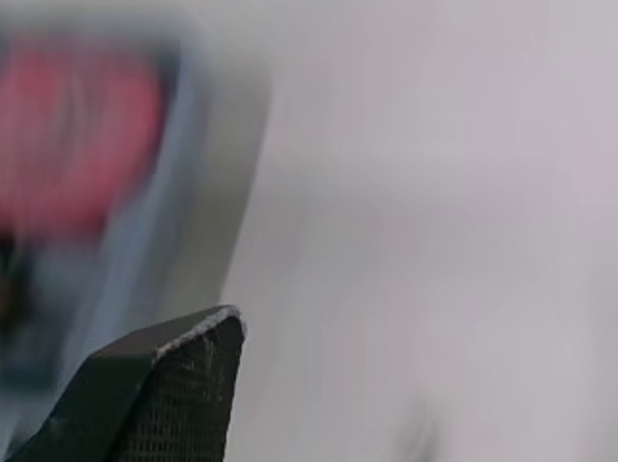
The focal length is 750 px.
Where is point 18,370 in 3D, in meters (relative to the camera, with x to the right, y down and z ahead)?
(-0.075, 0.037, 0.208)

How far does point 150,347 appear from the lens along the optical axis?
0.08m

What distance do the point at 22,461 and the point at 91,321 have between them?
0.477ft

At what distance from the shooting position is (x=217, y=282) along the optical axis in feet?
0.71

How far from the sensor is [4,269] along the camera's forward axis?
0.22 meters

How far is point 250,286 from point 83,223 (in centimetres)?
5.1

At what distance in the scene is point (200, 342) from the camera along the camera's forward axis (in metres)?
0.09

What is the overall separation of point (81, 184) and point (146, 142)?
22 millimetres

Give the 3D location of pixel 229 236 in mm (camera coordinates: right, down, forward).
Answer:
(-22, 2, 223)

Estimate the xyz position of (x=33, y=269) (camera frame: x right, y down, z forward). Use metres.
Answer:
(-0.076, 0.011, 0.225)

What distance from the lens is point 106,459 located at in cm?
6.3

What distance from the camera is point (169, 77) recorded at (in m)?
0.24

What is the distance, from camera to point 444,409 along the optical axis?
0.18m

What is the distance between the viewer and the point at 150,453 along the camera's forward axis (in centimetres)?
7.0

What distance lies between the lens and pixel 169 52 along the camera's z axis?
24.5 cm
